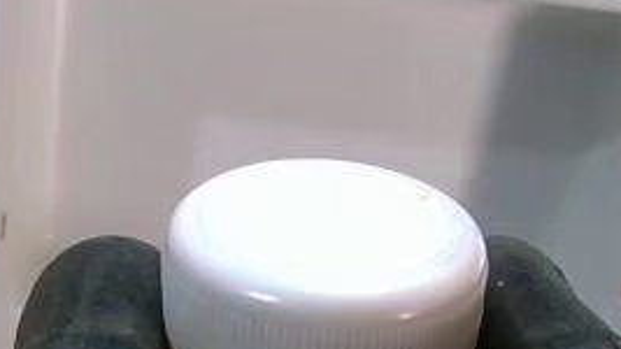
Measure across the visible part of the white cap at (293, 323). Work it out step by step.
Physical span ~ 2.6 cm
Opposite edges: (166, 323), (477, 323)
Apparent span = 477 - 166 = 311 px
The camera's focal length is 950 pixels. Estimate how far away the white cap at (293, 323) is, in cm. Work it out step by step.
Distance = focal length * physical span / apparent span = 950 * 2.6 / 311 = 7.9 cm
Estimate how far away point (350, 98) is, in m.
0.50
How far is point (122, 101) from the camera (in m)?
0.50
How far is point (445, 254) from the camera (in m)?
0.08
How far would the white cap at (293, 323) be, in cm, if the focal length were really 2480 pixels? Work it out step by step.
Distance = focal length * physical span / apparent span = 2480 * 2.6 / 311 = 20.7 cm
